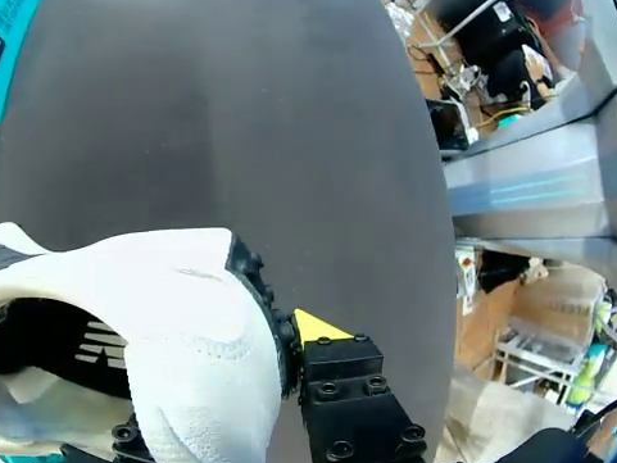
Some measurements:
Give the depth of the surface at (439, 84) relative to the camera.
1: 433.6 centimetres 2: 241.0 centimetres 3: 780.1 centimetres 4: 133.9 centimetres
4
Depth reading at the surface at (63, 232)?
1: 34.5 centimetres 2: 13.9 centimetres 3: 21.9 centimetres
3
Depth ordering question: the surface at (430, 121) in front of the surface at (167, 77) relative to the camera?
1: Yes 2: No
2
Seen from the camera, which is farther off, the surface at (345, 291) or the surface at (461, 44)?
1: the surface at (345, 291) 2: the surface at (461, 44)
2
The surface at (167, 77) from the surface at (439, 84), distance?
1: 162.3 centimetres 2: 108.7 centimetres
1
